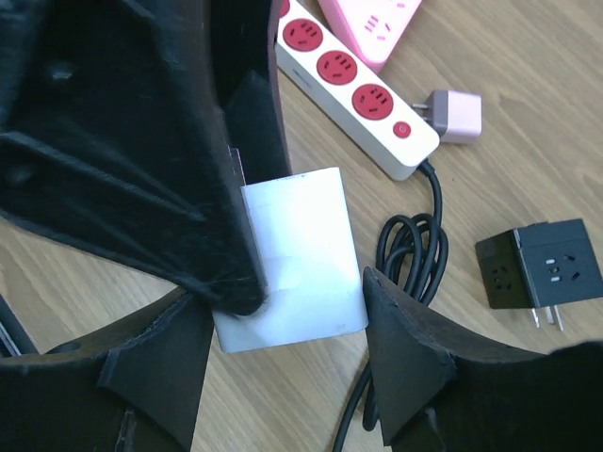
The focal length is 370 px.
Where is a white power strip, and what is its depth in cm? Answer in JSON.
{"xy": [375, 118], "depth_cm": 31.2}
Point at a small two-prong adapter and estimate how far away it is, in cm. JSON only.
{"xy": [453, 112], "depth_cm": 32.2}
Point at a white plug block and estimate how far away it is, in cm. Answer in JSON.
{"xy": [298, 212], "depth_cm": 12.1}
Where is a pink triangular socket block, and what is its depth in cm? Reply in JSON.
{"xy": [369, 27], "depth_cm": 33.0}
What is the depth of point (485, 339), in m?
0.08
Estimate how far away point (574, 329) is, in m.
0.31
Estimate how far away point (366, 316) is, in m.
0.13
